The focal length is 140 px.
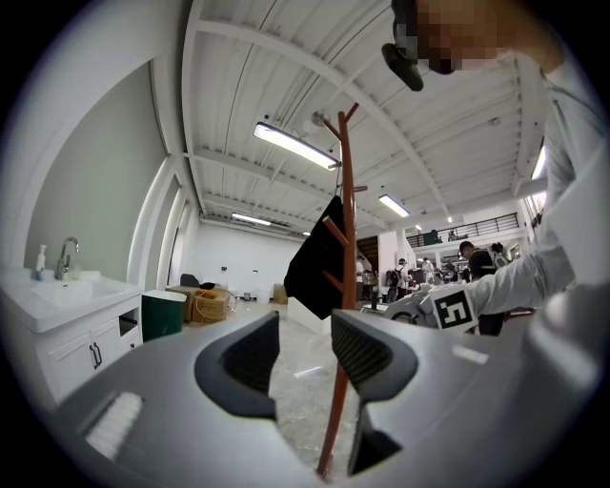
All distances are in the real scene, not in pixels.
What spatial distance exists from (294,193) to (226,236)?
104.37 inches

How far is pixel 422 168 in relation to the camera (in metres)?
1.748

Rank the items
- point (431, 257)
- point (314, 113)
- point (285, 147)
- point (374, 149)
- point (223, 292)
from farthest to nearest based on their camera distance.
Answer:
1. point (431, 257)
2. point (223, 292)
3. point (374, 149)
4. point (285, 147)
5. point (314, 113)

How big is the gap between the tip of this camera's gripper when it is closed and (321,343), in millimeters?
2410

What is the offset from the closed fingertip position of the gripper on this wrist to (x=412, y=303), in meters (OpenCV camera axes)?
(0.187, 0.061, 0.113)

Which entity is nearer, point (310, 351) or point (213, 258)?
point (310, 351)

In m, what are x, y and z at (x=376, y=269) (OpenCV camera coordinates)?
(2.558, 1.005, 5.067)

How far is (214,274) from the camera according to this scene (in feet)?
12.969

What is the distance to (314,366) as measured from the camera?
1.351 m

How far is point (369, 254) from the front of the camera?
5140mm

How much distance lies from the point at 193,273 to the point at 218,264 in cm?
84.7

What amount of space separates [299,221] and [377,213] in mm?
2345

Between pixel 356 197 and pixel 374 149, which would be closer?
pixel 374 149

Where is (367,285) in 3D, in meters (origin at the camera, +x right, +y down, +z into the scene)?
(2.092, 1.511, 4.740)

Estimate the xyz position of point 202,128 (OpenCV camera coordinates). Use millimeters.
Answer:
(-1487, -1620, 1434)

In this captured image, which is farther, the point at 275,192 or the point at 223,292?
the point at 275,192

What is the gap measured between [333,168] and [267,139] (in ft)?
4.742

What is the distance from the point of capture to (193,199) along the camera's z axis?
2.938 metres

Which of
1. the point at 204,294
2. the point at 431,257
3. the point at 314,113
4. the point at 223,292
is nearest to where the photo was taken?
the point at 314,113

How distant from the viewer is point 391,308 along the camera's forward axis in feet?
0.803

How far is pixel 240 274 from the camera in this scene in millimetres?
4311

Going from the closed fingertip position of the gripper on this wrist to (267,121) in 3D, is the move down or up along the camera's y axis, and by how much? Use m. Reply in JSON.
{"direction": "up", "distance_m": 1.601}

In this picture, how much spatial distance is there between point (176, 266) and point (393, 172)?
4792 millimetres

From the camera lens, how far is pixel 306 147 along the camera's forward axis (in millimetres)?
1542

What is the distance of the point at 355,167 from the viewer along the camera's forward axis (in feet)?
7.266

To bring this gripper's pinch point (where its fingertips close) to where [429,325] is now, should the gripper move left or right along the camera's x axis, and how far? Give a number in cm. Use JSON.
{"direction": "right", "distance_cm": 20.8}

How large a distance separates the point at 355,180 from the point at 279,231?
9.830 feet
